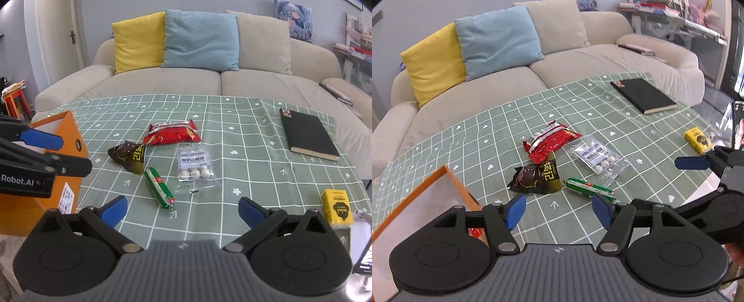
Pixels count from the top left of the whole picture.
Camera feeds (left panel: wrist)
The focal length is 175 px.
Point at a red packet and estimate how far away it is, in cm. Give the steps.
Position in the image: (172, 134)
Edges: (146, 134), (197, 130)
Apparent span = sqrt((197 - 146)^2 + (134 - 130)^2) = 51 px
True span ≈ 11.0 cm
Distance = focal length * true span / apparent span = 175 * 11.0 / 51 = 37.7 cm
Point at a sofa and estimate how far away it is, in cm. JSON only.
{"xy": [209, 79], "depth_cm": 70.9}
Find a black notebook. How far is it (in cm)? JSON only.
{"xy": [308, 134], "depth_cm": 35.1}
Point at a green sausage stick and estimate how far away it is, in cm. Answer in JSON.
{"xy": [159, 186], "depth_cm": 25.3}
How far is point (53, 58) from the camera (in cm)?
165.4
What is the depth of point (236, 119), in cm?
44.0
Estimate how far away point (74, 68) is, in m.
2.155
